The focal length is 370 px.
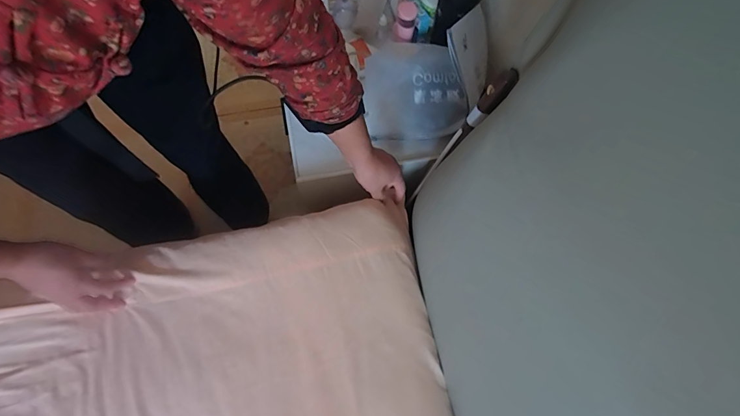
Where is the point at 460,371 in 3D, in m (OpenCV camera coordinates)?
(0.128, 0.232, 0.527)

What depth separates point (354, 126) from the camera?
490 millimetres

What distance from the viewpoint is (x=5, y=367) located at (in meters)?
0.513

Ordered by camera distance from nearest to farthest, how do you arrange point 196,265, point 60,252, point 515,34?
point 60,252 < point 196,265 < point 515,34

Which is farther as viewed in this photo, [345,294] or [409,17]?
[409,17]

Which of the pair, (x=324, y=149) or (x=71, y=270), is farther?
(x=324, y=149)

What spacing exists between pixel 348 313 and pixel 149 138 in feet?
1.534

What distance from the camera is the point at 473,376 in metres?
0.516

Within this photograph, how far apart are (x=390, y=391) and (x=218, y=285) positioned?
0.298 meters

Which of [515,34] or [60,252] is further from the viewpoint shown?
[515,34]

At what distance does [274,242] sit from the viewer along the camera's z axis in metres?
0.575

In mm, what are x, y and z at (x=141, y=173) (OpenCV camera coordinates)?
(-334, -50, 523)

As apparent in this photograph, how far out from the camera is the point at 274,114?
1291 millimetres

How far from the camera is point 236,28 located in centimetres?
27.8

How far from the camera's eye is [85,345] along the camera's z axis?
53.5 cm

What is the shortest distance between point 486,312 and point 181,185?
91.8 cm

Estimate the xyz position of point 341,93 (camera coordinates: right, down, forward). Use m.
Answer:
(-0.035, -0.136, 0.435)

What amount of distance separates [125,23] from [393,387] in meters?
0.500

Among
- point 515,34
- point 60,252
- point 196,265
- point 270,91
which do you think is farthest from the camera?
point 270,91

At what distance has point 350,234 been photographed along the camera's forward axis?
57.4 cm

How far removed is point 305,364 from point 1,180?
0.839 m

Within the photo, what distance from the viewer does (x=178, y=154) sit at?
0.669 metres

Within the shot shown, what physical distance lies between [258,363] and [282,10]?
1.477 feet
